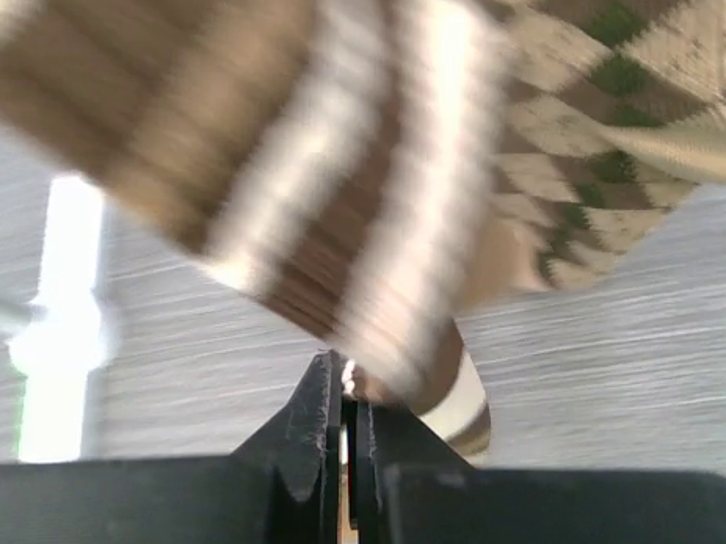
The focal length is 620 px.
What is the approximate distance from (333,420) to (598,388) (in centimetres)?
22.7

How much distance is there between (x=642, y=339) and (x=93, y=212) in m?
0.366

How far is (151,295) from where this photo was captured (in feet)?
1.352

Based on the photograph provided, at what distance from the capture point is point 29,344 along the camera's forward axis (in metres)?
0.385

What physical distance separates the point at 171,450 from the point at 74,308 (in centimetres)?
11.2

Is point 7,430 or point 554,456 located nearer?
point 554,456

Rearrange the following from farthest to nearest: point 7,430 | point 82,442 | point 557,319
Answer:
1. point 7,430
2. point 82,442
3. point 557,319

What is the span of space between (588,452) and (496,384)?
2.13 inches

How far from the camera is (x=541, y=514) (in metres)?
0.032

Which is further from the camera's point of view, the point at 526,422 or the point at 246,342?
the point at 246,342

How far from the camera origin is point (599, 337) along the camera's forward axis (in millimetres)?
300

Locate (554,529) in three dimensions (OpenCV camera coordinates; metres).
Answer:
(0.010, 0.014, 0.032)

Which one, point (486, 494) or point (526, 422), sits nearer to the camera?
point (486, 494)

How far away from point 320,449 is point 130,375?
342 mm

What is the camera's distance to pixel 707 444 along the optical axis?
26.7 cm

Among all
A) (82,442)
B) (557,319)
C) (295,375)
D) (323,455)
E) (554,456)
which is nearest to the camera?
(323,455)

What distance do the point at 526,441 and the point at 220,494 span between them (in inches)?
11.20

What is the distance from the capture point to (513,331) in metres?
0.316

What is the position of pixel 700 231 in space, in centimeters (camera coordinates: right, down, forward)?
(16.6, -2.0, 30.1)

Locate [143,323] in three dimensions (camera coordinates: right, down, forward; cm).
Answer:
(-14.5, 3.5, 40.6)

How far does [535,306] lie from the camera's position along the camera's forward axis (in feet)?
1.038

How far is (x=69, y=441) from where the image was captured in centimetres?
37.0

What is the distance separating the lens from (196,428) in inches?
14.32
